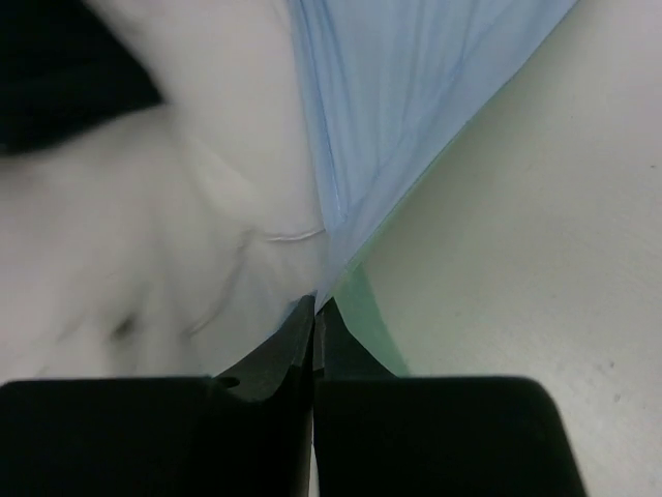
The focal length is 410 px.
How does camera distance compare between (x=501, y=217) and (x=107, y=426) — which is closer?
(x=107, y=426)

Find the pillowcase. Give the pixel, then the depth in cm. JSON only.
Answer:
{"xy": [414, 94], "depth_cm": 30.0}

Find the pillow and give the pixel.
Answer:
[185, 238]

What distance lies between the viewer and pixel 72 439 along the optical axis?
0.102 ft

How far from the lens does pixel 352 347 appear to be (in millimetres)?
95

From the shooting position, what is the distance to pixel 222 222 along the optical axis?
0.32 meters

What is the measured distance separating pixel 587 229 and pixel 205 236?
0.28 metres

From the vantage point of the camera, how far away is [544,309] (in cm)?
26.0

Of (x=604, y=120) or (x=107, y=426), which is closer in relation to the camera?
(x=107, y=426)

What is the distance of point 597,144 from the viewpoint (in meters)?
0.28

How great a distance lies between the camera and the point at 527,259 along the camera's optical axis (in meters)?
0.27

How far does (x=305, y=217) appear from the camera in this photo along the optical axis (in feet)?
1.01

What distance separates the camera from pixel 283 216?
1.021 ft

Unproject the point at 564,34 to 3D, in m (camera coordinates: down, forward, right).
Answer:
(-0.169, 0.314, 0.180)

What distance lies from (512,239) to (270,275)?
0.17m

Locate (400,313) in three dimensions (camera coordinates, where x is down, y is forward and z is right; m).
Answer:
(0.043, 0.285, 0.047)

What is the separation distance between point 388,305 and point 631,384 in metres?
0.15

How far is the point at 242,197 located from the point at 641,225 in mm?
277
